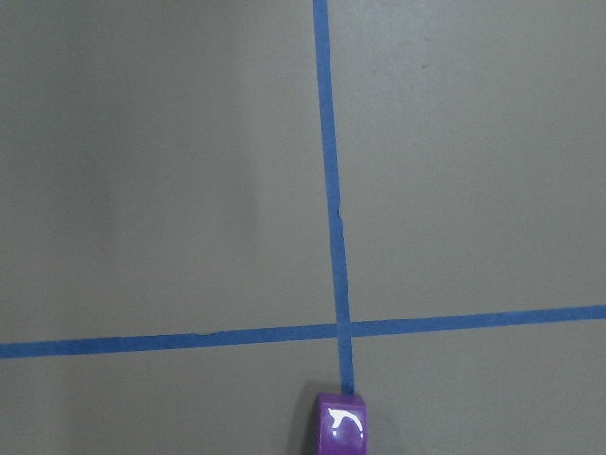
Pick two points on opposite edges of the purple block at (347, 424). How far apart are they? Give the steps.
Real size ~ 3.1 cm
Opposite edges: (319, 424), (366, 424)
Apparent size = 366 - 319 = 47 px
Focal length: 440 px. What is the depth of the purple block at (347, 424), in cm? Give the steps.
Depth = focal length * real size / apparent size = 440 * 3.1 / 47 = 29.0 cm
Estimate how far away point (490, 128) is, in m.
0.33
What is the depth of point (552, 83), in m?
0.34
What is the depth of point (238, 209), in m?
0.31
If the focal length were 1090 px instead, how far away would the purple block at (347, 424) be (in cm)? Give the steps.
Depth = focal length * real size / apparent size = 1090 * 3.1 / 47 = 71.9 cm
